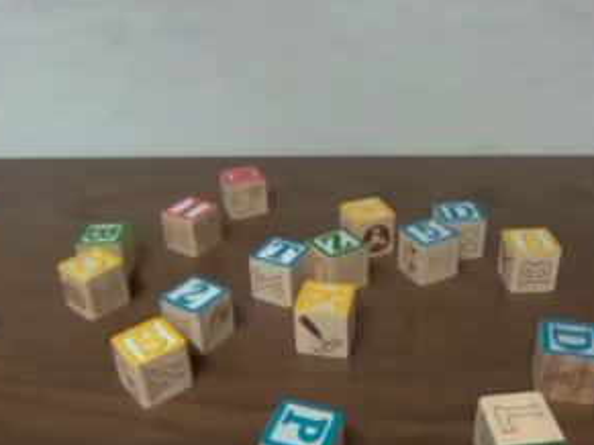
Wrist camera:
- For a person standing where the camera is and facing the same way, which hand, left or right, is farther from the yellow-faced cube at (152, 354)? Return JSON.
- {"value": "right"}
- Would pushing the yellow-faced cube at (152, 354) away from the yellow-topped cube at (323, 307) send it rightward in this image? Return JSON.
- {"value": "no"}
